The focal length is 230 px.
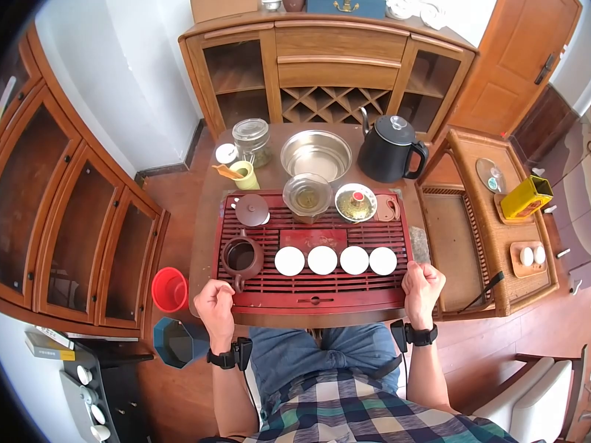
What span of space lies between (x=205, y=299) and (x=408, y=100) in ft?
5.82

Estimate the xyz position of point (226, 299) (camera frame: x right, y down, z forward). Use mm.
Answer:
(-116, 128, 350)

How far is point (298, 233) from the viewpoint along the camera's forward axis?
0.48m

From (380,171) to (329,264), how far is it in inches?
12.20

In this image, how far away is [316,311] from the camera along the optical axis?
1.352 ft

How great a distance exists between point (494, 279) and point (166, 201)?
63.04 inches

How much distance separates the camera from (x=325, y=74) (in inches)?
34.17

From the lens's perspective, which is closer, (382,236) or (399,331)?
(399,331)

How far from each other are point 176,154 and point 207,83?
506 mm

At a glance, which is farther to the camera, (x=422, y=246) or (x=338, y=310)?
(x=422, y=246)

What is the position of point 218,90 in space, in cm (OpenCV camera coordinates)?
(-39.4, -63.7, 94.6)

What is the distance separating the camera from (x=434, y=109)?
4.143 feet

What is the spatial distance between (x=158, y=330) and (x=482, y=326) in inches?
64.28

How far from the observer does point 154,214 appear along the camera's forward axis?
3.511 ft

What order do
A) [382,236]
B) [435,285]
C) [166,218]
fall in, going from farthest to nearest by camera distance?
1. [166,218]
2. [382,236]
3. [435,285]

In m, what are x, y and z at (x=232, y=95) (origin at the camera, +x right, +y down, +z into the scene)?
(-0.435, -0.820, 1.301)

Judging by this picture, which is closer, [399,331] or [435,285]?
[435,285]

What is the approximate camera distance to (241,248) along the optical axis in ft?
1.62

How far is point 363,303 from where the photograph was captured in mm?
412

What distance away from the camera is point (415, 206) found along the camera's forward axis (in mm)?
550

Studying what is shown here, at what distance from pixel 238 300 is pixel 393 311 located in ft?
1.12

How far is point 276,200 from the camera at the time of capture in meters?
0.51

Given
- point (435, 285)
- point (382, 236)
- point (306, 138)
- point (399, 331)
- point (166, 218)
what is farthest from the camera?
point (166, 218)
